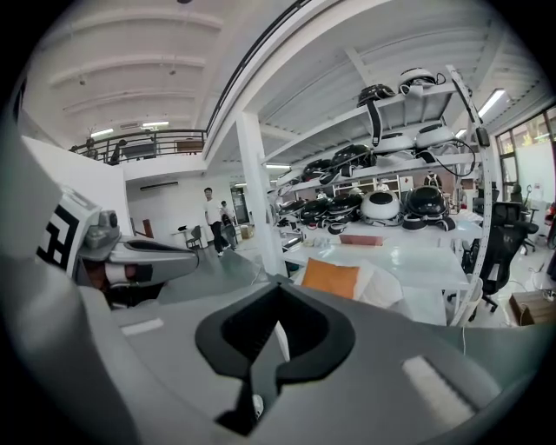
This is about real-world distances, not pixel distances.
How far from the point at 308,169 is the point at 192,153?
3.608 m

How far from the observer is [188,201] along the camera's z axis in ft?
12.358

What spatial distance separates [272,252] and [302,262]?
1.603ft

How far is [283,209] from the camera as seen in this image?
1537 millimetres

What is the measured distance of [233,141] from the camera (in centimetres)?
222.0

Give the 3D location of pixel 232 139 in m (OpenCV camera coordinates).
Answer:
(-0.878, -1.502, 2.143)

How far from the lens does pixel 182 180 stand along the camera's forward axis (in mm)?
3580

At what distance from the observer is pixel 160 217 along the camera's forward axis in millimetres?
3186

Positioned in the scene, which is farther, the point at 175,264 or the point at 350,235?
the point at 350,235

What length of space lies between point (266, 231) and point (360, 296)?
125.8cm

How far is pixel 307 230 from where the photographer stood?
1229 millimetres

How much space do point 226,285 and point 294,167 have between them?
2005mm

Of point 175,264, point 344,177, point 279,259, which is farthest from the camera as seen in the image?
point 279,259

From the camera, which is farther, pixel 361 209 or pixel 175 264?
pixel 361 209

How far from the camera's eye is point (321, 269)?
882 mm

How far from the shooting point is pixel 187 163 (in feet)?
9.631

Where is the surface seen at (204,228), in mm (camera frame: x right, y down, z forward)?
(-2550, 273, 4106)
